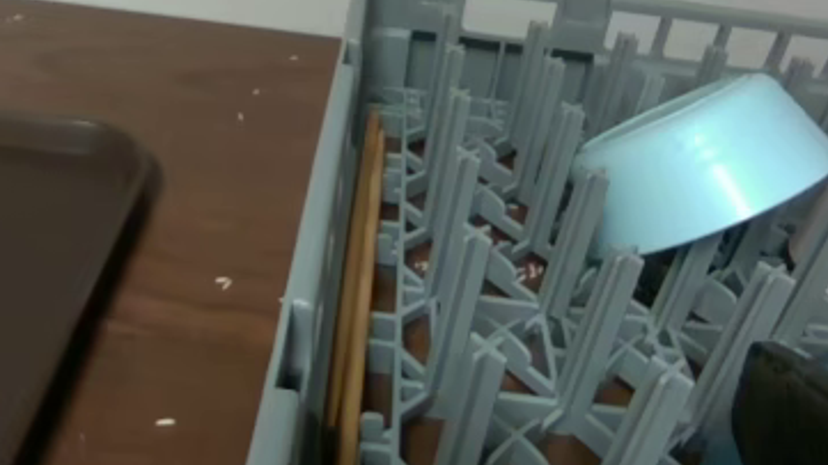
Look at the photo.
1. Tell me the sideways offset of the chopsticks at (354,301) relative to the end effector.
Left 0.3cm
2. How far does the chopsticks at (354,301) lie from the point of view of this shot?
About 31.7cm
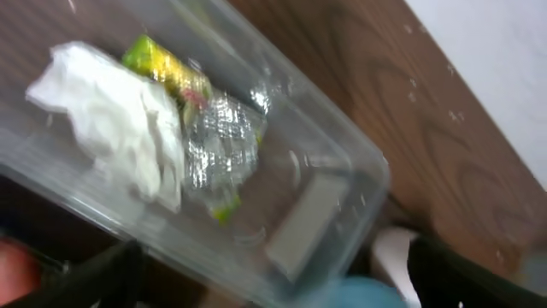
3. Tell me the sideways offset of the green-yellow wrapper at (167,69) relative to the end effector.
Left 8.1cm
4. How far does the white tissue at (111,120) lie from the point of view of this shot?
About 19.7cm
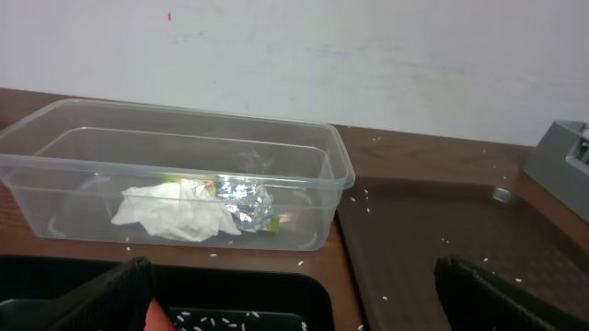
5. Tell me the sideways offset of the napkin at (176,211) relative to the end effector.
Left 11.1cm
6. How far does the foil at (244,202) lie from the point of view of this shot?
About 27.3cm
